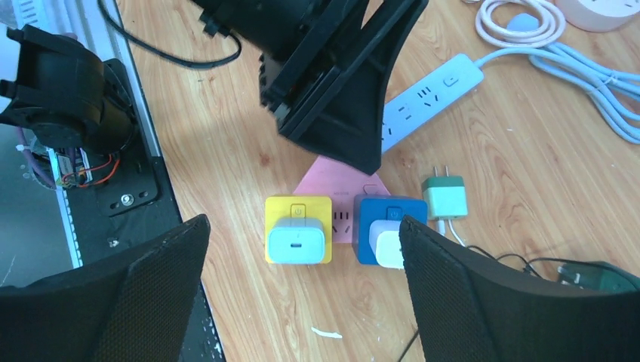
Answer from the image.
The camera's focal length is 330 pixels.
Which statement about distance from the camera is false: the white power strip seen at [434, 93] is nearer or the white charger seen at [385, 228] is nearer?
the white power strip is nearer
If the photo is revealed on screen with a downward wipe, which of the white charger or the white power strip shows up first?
the white power strip
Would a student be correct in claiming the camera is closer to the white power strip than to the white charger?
no
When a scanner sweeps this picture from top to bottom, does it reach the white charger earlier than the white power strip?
no
